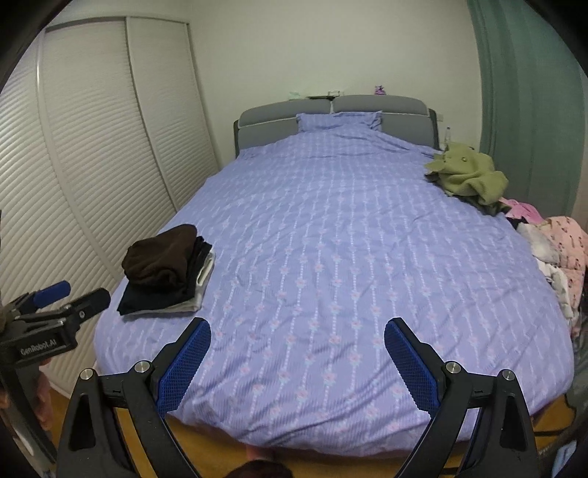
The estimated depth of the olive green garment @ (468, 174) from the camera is 749mm.
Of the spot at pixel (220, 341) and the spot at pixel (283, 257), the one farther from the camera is the spot at pixel (283, 257).
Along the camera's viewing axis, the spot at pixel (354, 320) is 495mm out.
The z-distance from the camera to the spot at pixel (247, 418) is 378mm.
